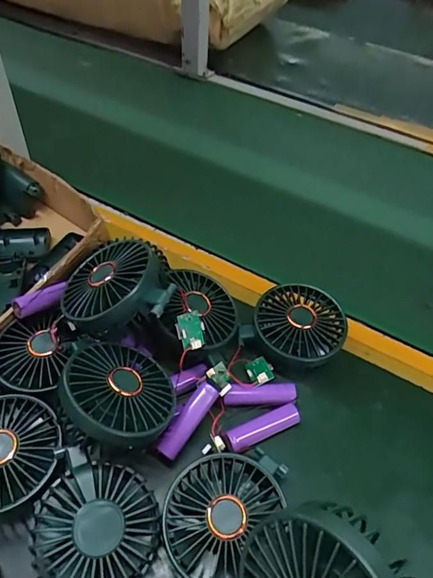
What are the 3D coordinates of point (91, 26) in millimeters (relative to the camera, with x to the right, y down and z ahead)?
(-257, -541, 880)

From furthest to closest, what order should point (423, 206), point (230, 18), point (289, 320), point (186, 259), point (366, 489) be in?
point (230, 18), point (423, 206), point (186, 259), point (289, 320), point (366, 489)

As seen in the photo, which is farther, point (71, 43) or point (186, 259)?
point (71, 43)

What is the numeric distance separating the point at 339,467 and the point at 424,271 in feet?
0.89

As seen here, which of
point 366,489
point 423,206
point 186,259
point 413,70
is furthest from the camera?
point 413,70

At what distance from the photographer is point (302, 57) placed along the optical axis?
983 mm

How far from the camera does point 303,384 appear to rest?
0.41 meters

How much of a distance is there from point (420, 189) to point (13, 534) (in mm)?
659

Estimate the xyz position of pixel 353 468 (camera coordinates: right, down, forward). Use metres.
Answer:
(0.116, 0.152, 0.360)

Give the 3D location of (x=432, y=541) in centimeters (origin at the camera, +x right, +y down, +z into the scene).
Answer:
(16.7, 19.5, 33.0)

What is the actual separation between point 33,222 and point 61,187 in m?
0.07

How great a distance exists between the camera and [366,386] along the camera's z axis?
0.41 m

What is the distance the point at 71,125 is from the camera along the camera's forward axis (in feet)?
2.78

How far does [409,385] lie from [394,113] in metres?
0.57

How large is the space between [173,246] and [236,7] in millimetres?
573

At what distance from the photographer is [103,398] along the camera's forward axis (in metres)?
0.31

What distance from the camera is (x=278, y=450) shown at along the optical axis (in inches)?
14.40

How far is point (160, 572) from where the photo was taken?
1.000 feet

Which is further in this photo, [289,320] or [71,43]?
[71,43]

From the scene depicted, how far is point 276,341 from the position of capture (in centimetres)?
39.3

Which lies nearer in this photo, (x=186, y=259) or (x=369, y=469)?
(x=369, y=469)

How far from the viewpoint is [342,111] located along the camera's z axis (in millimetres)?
754

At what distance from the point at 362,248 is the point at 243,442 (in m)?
0.29
